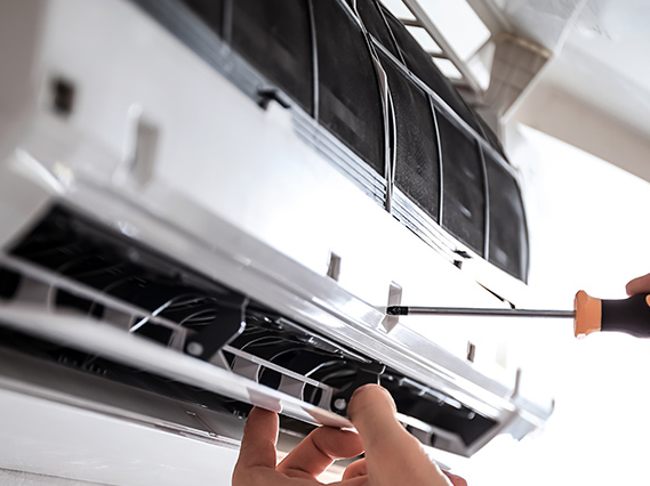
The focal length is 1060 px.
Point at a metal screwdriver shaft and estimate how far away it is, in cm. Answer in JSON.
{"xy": [479, 312], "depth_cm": 62.0}
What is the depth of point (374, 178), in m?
0.618
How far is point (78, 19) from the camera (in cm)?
42.2
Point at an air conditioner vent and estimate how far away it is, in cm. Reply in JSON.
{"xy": [173, 325], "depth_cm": 55.0}
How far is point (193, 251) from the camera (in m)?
0.497
